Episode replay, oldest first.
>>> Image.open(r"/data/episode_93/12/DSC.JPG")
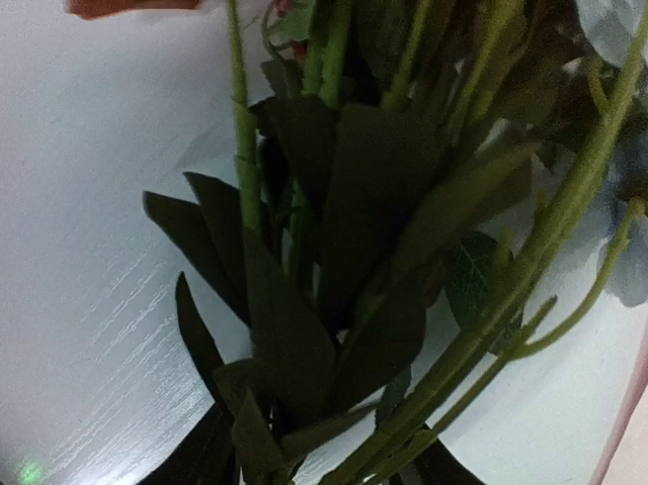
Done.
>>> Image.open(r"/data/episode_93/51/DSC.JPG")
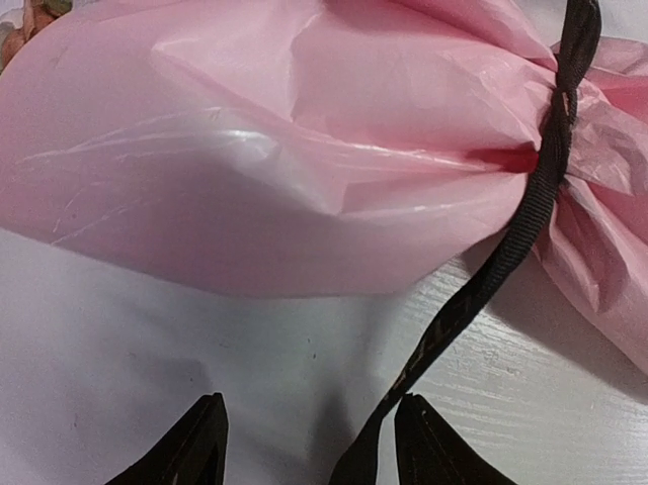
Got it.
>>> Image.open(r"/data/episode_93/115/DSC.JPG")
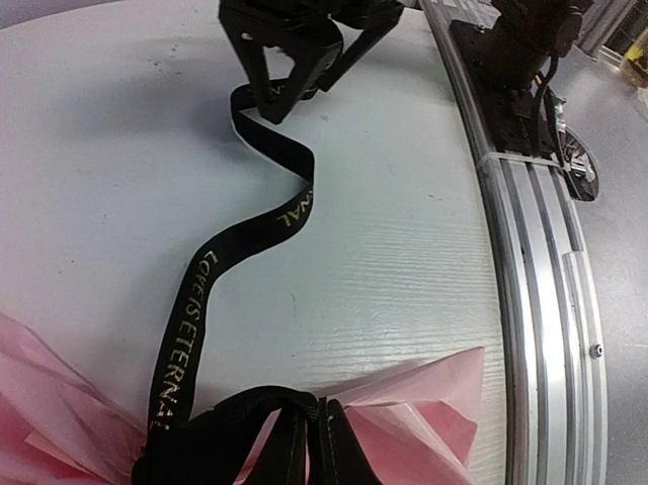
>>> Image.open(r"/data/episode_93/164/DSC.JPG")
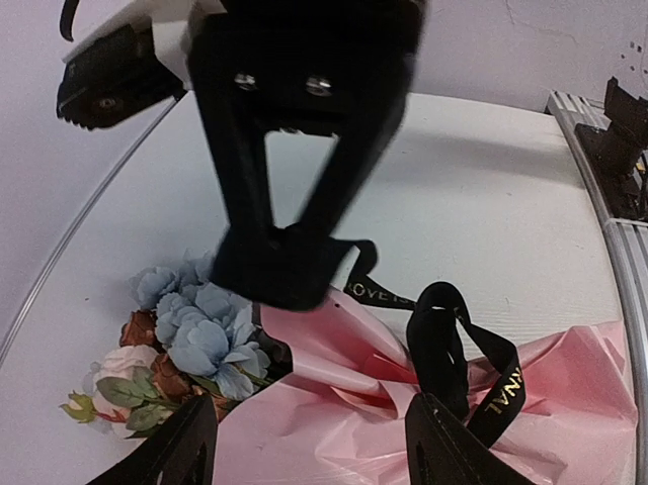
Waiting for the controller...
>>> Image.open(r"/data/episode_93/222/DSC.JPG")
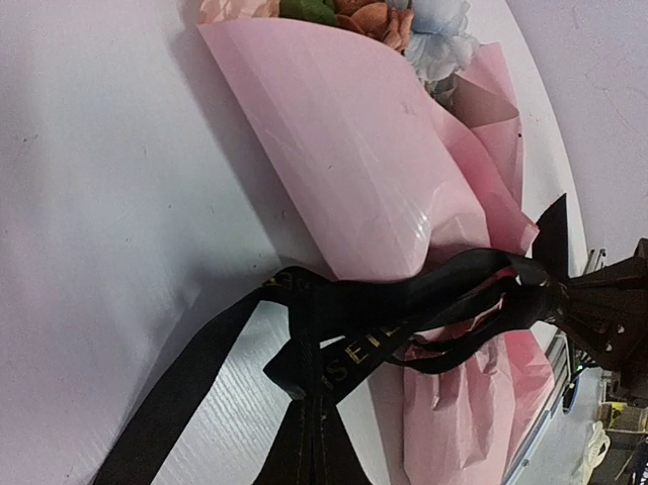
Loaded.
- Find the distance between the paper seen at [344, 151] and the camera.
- The camera is 0.126 m from the paper seen at [344, 151].
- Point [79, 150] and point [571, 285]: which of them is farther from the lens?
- The farther one is point [571, 285].
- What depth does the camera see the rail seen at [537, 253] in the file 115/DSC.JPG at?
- Approximately 0.231 m.
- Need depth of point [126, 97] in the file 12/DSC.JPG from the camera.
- Point [126, 97] in the file 12/DSC.JPG sits about 0.083 m away.
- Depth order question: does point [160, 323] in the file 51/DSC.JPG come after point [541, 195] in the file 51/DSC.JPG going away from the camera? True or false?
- true
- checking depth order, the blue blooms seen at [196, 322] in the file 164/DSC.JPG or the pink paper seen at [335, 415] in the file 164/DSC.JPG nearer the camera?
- The pink paper, by the look of it.
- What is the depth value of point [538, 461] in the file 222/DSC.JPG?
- I'd estimate 0.330 m.
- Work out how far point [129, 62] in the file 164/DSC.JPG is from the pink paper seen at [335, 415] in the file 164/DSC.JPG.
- About 0.208 m, straight-line.
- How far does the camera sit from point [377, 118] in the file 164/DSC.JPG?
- That's 0.089 m.
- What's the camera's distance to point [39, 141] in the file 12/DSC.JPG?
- Maybe 0.082 m.
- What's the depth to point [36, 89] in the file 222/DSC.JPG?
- About 0.114 m.
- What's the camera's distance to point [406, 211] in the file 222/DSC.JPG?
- That's 0.132 m.
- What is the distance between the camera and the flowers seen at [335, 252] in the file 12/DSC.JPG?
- It's about 0.061 m away.
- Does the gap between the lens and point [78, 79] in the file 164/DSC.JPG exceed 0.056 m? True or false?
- true
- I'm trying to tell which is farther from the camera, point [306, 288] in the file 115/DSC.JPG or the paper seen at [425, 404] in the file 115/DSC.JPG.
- Point [306, 288] in the file 115/DSC.JPG is further away.
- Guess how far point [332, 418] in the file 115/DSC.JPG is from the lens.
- Point [332, 418] in the file 115/DSC.JPG sits about 0.079 m away.
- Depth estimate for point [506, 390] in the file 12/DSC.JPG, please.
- That's 0.101 m.
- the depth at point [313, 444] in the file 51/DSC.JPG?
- Looks like 0.113 m.
